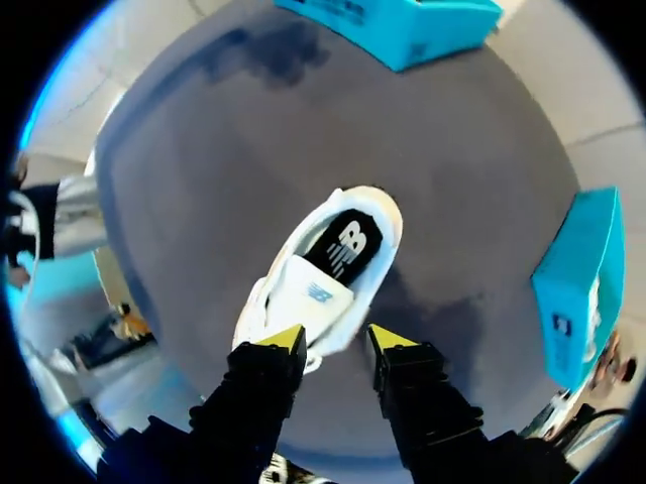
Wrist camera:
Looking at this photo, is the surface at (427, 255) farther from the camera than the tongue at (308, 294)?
yes
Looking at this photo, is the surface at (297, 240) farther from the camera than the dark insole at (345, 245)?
no
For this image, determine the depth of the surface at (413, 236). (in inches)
10.2
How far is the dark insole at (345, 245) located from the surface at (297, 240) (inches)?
2.3
